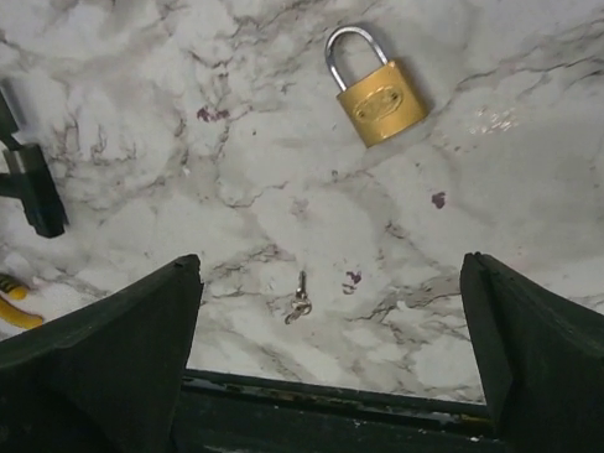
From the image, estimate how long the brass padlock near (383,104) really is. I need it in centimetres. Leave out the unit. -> 5.8
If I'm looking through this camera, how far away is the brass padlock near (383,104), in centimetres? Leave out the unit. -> 23.4
